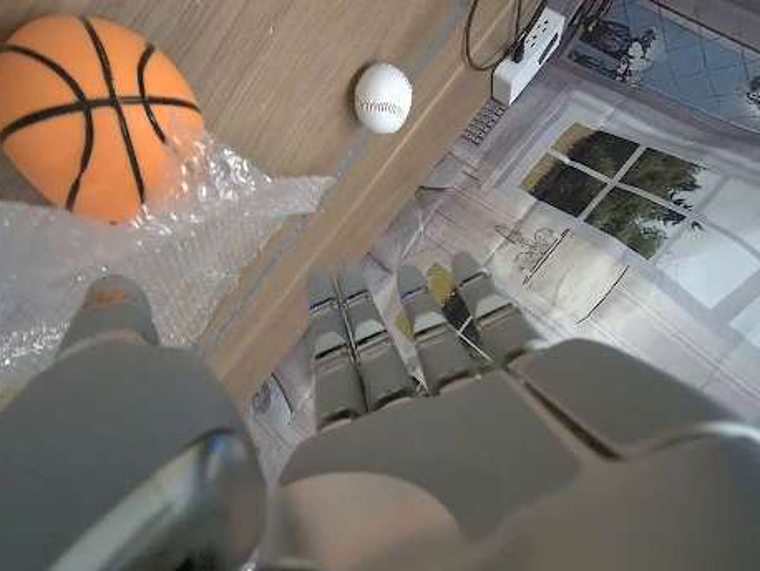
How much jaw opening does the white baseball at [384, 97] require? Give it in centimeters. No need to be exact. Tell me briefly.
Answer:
It measures about 7 centimetres.
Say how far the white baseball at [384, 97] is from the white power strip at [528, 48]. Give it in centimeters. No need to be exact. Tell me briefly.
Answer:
Around 42 centimetres.
